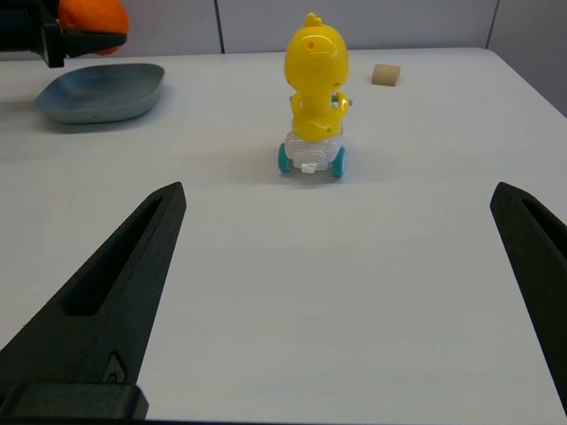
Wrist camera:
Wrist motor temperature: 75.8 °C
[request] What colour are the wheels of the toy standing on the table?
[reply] Teal
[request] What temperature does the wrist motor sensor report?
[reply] The wrist motor sensor reports 75.8 °C.
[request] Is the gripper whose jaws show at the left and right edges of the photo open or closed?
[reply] The gripper is open.
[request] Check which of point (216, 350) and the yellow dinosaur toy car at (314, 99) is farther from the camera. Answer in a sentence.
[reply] Given point (216, 350) and the yellow dinosaur toy car at (314, 99), the farther one from the lens is the yellow dinosaur toy car at (314, 99).
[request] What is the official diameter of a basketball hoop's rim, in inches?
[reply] 18 inches
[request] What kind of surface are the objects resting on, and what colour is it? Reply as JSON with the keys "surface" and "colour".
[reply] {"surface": "table", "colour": "white"}
